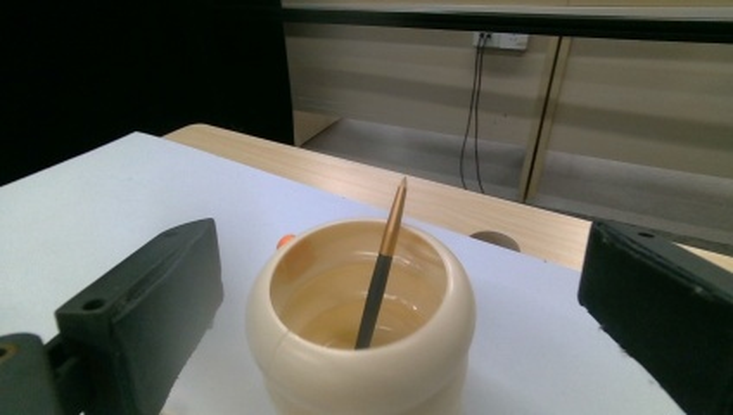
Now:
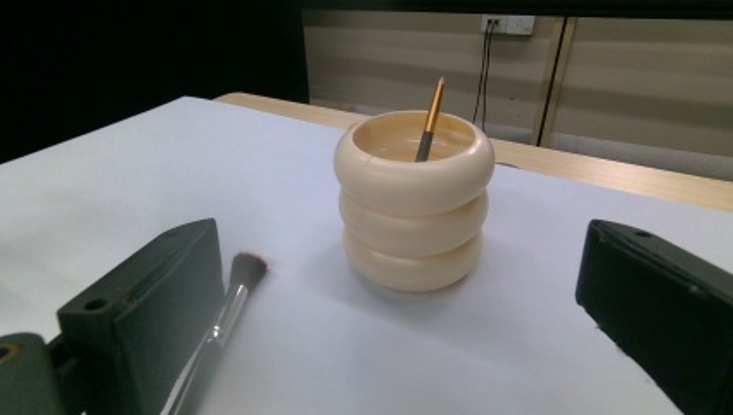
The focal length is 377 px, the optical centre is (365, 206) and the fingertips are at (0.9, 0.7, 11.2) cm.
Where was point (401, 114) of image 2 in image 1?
[354, 224]
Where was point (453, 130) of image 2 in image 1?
[420, 245]
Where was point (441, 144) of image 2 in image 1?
[405, 262]
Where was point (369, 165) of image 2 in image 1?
[282, 345]
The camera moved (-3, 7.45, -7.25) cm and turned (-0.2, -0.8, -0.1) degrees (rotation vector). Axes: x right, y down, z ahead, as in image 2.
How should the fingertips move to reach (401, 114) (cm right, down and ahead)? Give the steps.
Match in image 1: (354, 224)
Lens distortion: small
Corrected for the turn = (354, 224) rotated by (0.2, 0.8, 0.1) degrees = (359, 223)
Parallax in y = 223 - 114 = 109 px
Pixels from centre = 223 - 206 = 17 px
Depth = (focal length × move down - pixels from centre × move ahead) / parallax = (377 × 7.45 - 17 × (-7.25)) / 109 = (2808.65 - (-123.25)) / 109 = 2931.9 / 109 = 26.9 cm
Right of the camera = (x - centre x) × depth / focal length = (401 - 365) × 26.9 / 377 = 2.6 cm
Down from the camera = (y - centre y) × depth / focal length = (114 - 206) × 26.9 / 377 = -6.6 cm
Offset = (right, down, depth) - fingertips = (2.6, -6.6, 26.9) - (0.9, 0.7, 11.2) = (1.7, -7.3, 15.7) cm
Would closing now pinch that exact spot? no
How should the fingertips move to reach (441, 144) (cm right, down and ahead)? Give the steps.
Match in image 1: (405, 262)
Lens distortion: small
Corrected for the turn = (405, 262) rotated by (0.2, 0.8, 0.1) degrees = (410, 261)
Parallax in y = 261 - 144 = 117 px
Pixels from centre = 261 - 206 = 55 px
Depth = (focal length × move down - pixels from centre × move ahead) / parallax = (377 × 7.45 - 55 × (-7.25)) / 117 = (2808.65 - (-398.75)) / 117 = 3207.4 / 117 = 27.4 cm
Right of the camera = (x - centre x) × depth / focal length = (441 - 365) × 27.4 / 377 = 5.5 cm
Down from the camera = (y - centre y) × depth / focal length = (144 - 206) × 27.4 / 377 = -4.5 cm
Offset = (right, down, depth) - fingertips = (5.5, -4.5, 27.4) - (0.9, 0.7, 11.2) = (4.6, -5.2, 16.2) cm
Would closing now pinch that exact spot? no
